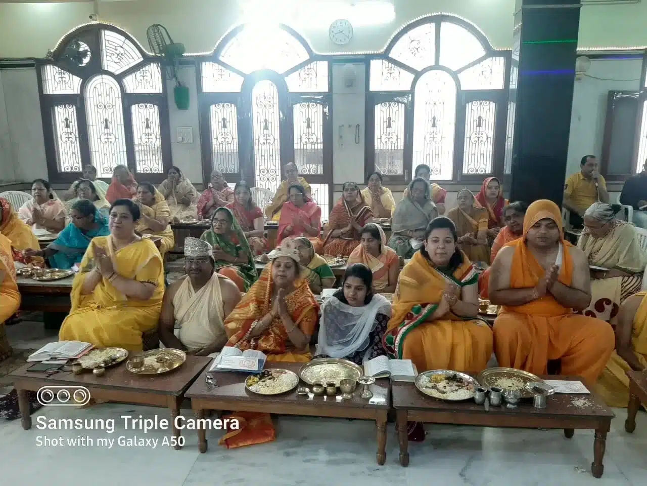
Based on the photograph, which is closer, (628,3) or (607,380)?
(607,380)

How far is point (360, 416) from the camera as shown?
2400 millimetres

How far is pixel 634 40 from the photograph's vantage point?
7.73 meters

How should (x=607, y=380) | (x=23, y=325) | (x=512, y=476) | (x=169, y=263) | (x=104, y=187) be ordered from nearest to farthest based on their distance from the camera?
1. (x=512, y=476)
2. (x=607, y=380)
3. (x=23, y=325)
4. (x=169, y=263)
5. (x=104, y=187)

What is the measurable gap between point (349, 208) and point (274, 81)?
11.6ft

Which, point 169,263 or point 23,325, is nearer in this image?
point 23,325

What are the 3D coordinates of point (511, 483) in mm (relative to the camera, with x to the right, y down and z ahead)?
(973, 1242, 2447)

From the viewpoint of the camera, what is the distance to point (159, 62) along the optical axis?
27.5ft

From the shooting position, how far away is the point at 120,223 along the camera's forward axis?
3.47 meters

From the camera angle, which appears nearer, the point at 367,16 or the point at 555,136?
the point at 555,136

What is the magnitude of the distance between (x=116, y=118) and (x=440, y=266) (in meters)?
7.70

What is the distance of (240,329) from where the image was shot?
3.16m

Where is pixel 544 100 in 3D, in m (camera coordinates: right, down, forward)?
(1.78, -1.15, 3.82)

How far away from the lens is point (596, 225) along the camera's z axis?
4.14 m

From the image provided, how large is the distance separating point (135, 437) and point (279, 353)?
99 cm

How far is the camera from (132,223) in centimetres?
355

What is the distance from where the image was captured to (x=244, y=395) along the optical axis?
8.01 feet

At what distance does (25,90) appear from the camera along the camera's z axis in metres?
8.84

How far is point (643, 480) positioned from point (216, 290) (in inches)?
107

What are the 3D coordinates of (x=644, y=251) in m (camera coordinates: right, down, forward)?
(3.15, 0.09, 4.64)

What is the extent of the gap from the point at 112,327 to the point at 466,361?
95.0 inches

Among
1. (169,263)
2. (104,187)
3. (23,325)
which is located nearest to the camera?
(23,325)

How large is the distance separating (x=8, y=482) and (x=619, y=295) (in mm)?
4568
